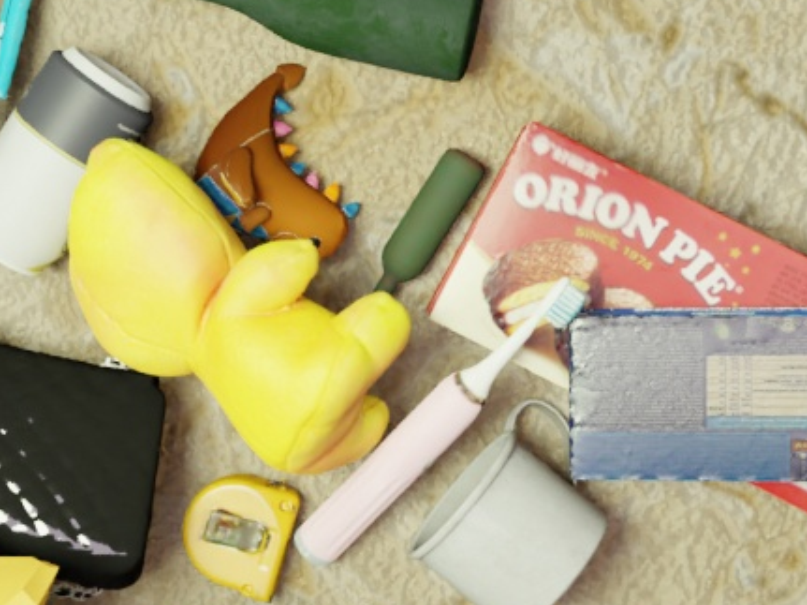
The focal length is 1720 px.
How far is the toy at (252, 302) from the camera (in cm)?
87.8
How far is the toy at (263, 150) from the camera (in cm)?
91.4
